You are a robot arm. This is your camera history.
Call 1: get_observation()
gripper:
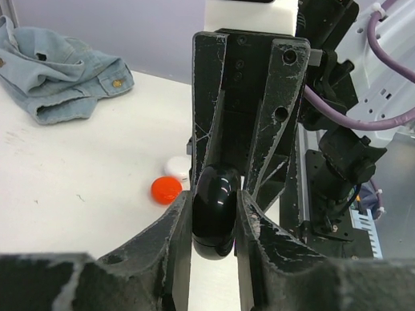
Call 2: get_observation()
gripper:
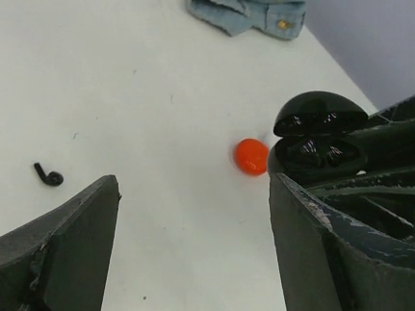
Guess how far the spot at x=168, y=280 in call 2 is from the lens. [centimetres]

About 37.1 cm

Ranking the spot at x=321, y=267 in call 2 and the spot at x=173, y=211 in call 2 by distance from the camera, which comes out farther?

The spot at x=173, y=211 in call 2

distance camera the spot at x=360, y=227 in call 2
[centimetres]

About 9.5 cm

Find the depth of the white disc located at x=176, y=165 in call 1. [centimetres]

About 52.2 cm

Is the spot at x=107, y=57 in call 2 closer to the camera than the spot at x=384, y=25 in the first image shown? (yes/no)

No

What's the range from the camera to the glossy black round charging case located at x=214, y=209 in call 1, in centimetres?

About 13.7 cm

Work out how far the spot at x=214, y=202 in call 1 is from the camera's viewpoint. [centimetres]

About 13.8 cm

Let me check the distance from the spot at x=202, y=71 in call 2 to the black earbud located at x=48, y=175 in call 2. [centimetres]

About 26.1 cm

